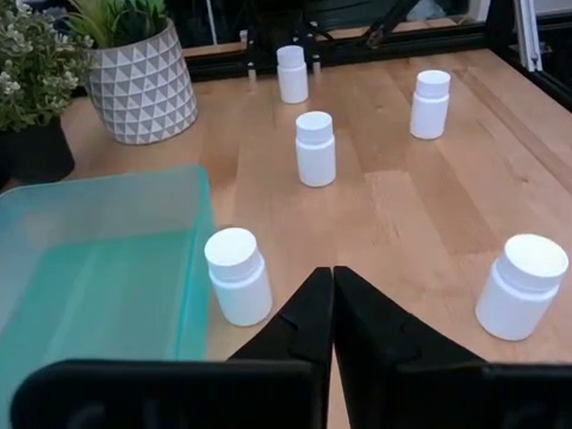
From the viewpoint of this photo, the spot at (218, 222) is 15 inches away.
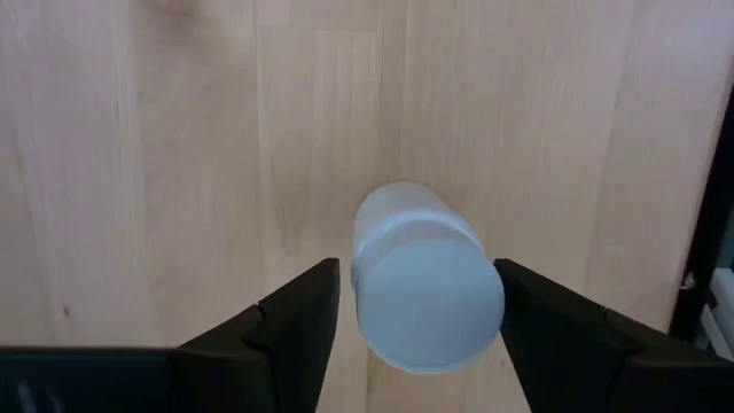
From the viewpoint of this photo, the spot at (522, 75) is 6 inches away.
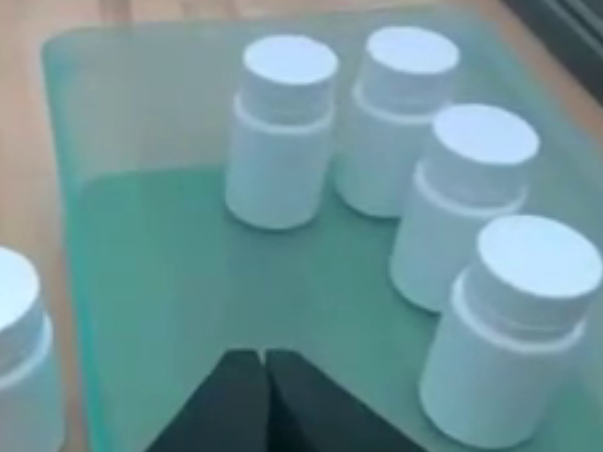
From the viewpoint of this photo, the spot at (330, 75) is 13 inches away.
